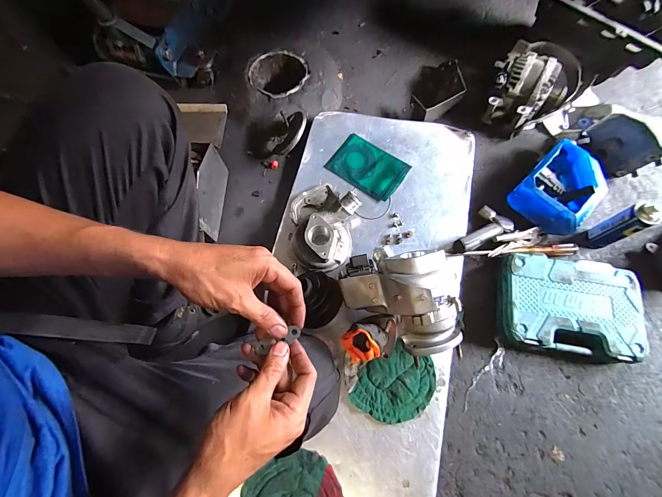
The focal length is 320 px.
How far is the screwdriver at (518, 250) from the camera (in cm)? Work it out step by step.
Edges: (447, 253), (575, 253)
Actual span parallel to the image plane ≈ 29.4 cm
Span in pixels = 575 − 447 = 128 px
Depth = focal length × actual span / span in pixels = 320 × 29.4 / 128 = 73.5 cm
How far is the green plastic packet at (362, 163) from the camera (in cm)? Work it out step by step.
Edges: (337, 149), (398, 187)
Actual span parallel to the image plane ≈ 18.2 cm
Span in pixels = √((398 − 337)² + (187 − 149)²) = 72 px
Depth = focal length × actual span / span in pixels = 320 × 18.2 / 72 = 80.9 cm
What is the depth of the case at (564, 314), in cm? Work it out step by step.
Edges: (497, 298), (645, 316)
Actual span parallel to the image plane ≈ 32.0 cm
Span in pixels = √((645 − 497)² + (316 − 298)²) = 149 px
Depth = focal length × actual span / span in pixels = 320 × 32.0 / 149 = 68.7 cm
